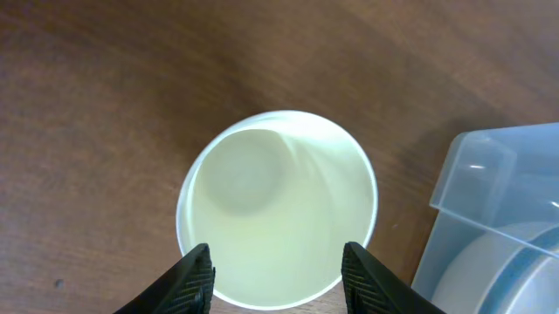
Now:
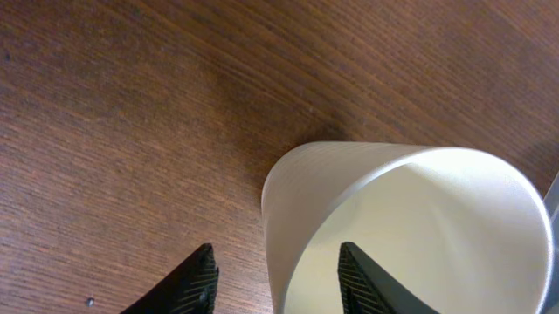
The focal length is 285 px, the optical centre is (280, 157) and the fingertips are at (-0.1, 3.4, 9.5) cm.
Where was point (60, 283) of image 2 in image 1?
[31, 269]
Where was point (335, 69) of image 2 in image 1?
[255, 80]
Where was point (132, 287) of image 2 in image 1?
[96, 268]
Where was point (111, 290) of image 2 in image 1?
[77, 272]
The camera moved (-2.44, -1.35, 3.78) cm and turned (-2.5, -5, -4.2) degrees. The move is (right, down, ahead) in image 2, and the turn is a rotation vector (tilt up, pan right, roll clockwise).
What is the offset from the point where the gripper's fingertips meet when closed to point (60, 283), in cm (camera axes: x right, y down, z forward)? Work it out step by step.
In image 1: (31, 269)
Lens distortion: small
Without the rotation = (31, 269) rotated by (2.5, 5, 4.2) degrees = (69, 232)
Shift in y = 232 - 283 = -51 px
Pixels from centre = 232 - 157 = 75 px
Depth = (focal length * move down - pixels from centre * move ahead) / shift = (285 * (-1.35) - 75 * 3.78) / (-51) = (-384.75 - 283.5) / (-51) = -668.25 / (-51) = 13.1 cm
Right of the camera ~ -10.3 cm
Down from the camera ~ 5.9 cm
Offset = (right, down, depth) - fingertips = (-10.3, 5.9, 13.1) - (-0.1, 3.4, 9.5) = (-10.2, 2.5, 3.6) cm
Between the fingers? no
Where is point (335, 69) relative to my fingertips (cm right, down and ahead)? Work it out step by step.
In image 1: (255, 80)
Lens distortion: small
Without the rotation = (255, 80) rotated by (2.5, 5, 4.2) degrees = (286, 66)
Shift in x = 286 - 335 = -49 px
Pixels from centre = 286 - 280 = 6 px
Depth = (focal length * move right - pixels from centre * move ahead) / shift = (285 * (-2.44) - 6 * 3.78) / (-49) = (-695.4 - 22.68) / (-49) = -718.08 / (-49) = 14.7 cm
Right of the camera = (x - centre x) * depth / focal length = (335 - 280) * 14.7 / 285 = 2.8 cm
Down from the camera = (y - centre y) * depth / focal length = (69 - 157) * 14.7 / 285 = -4.5 cm
Offset = (right, down, depth) - fingertips = (2.8, -4.5, 14.7) - (-0.1, 3.4, 9.5) = (2.9, -7.9, 5.2) cm
Between the fingers? no
